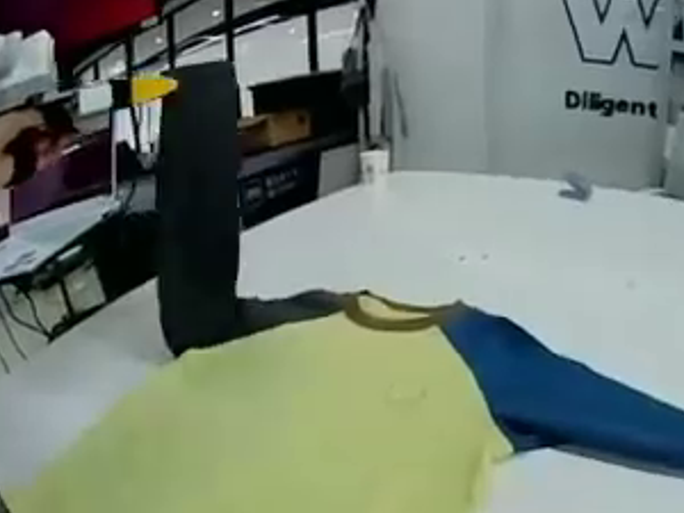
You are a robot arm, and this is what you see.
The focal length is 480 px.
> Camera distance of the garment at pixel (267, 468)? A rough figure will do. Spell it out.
Thirty-three centimetres
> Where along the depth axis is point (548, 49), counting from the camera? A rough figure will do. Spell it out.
Two hundred forty-seven centimetres
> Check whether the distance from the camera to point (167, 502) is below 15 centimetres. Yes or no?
No
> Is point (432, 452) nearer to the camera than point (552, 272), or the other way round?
Point (432, 452)
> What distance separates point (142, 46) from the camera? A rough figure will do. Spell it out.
Five hundred twenty-three centimetres
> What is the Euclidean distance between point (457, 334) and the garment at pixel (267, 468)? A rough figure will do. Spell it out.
Twenty-three centimetres
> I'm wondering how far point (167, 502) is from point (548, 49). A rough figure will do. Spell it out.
Two hundred eighty-eight centimetres
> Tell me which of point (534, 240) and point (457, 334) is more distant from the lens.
Point (534, 240)
